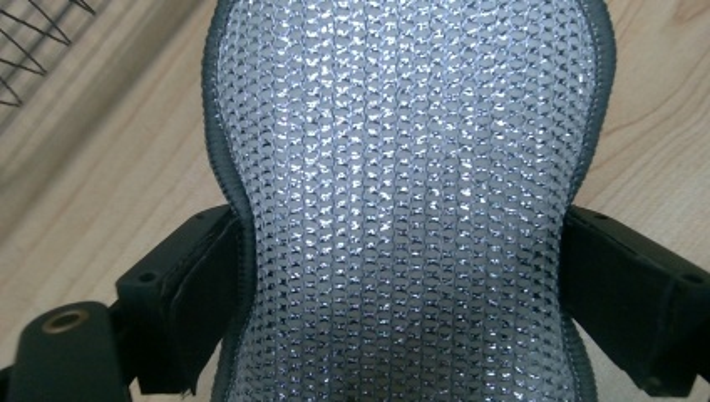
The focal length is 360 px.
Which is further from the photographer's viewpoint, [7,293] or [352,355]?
[7,293]

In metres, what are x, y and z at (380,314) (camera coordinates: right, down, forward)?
(0.005, 0.024, 0.078)

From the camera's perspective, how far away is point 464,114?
7.4 cm

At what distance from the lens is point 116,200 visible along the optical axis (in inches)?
4.98

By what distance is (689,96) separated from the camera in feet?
0.361

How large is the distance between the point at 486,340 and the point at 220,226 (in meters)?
0.062

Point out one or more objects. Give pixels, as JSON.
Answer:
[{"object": "silver mesh insole", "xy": [401, 193]}]

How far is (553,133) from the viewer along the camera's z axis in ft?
0.246

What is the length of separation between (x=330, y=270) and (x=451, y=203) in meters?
0.029

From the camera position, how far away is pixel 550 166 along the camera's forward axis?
76mm

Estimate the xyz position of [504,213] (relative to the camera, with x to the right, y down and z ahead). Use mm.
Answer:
(31, 3, 76)

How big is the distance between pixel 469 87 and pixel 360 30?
0.081 ft

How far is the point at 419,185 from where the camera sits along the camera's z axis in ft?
0.247

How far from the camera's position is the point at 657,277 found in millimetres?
60

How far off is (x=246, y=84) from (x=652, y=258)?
0.083 metres

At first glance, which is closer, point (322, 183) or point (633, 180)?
point (322, 183)

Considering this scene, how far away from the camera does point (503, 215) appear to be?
76 millimetres
